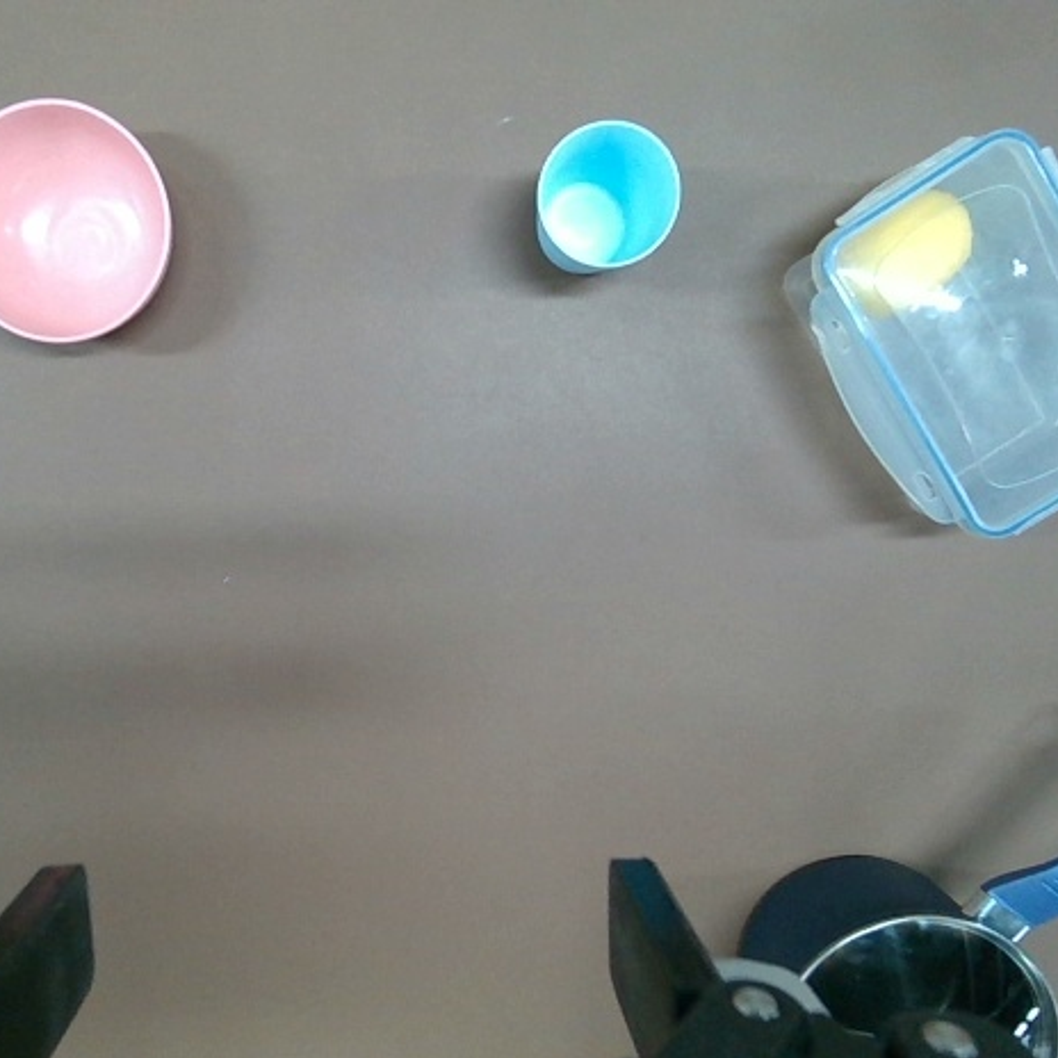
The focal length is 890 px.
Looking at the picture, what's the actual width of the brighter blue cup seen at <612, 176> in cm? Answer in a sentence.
Side to side, the width of the brighter blue cup seen at <612, 176> is about 8.4 centimetres.

